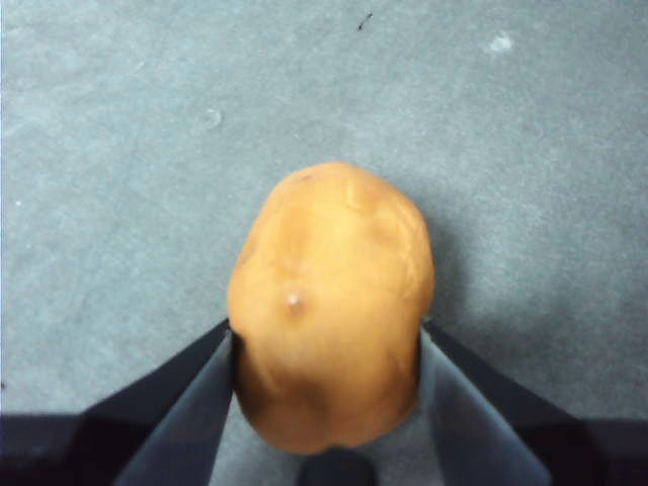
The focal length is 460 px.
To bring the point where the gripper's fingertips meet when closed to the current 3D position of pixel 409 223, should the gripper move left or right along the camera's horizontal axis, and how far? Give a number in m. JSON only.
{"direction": "right", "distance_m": 0.022}

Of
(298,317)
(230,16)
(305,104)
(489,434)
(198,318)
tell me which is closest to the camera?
(489,434)

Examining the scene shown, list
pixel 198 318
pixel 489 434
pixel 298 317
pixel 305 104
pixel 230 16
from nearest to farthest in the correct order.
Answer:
pixel 489 434 → pixel 298 317 → pixel 198 318 → pixel 305 104 → pixel 230 16

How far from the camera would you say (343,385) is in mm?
107

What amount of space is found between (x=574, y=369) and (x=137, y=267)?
0.176 m

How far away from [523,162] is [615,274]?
0.193 ft

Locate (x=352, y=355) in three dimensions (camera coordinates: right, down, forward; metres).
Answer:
(0.005, 0.027, 0.107)

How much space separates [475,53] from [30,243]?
0.785ft

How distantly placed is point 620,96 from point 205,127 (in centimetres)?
19.9

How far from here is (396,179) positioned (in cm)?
20.3

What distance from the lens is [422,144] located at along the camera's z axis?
0.210m

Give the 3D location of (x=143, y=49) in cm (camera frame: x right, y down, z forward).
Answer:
(-11.8, -12.1, 28.8)

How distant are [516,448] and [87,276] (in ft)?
0.625

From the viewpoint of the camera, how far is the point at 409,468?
144mm

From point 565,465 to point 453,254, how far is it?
11.7 centimetres

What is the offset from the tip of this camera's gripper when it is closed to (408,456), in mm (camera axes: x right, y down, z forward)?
(24, 42, 12)

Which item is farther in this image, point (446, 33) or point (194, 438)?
point (446, 33)

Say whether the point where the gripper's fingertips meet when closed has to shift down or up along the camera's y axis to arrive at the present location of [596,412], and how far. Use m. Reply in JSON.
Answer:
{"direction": "down", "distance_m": 0.027}

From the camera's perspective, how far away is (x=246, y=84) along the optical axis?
25.3 cm

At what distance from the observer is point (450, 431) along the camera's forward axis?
10.5cm

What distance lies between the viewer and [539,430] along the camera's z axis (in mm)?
74

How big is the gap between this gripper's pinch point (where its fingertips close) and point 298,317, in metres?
0.029

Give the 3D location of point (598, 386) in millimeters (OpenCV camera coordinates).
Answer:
(85, 46, 146)

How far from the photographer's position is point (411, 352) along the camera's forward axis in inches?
4.64

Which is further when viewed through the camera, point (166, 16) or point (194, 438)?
point (166, 16)

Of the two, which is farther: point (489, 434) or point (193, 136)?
point (193, 136)

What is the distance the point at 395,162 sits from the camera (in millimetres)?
208
